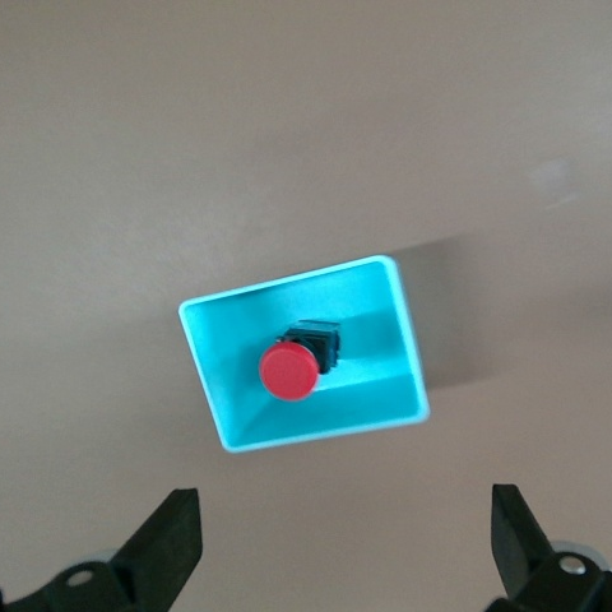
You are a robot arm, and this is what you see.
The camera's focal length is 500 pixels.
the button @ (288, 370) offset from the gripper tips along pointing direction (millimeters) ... 143
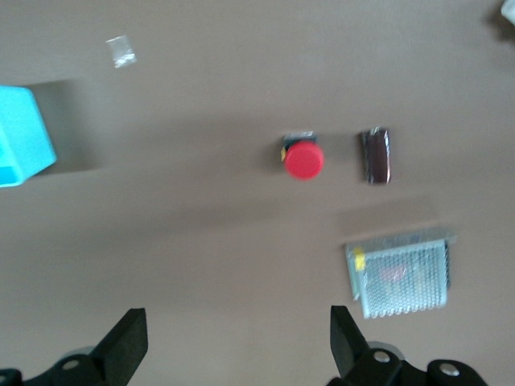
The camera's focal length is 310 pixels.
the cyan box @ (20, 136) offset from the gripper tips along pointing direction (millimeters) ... 196
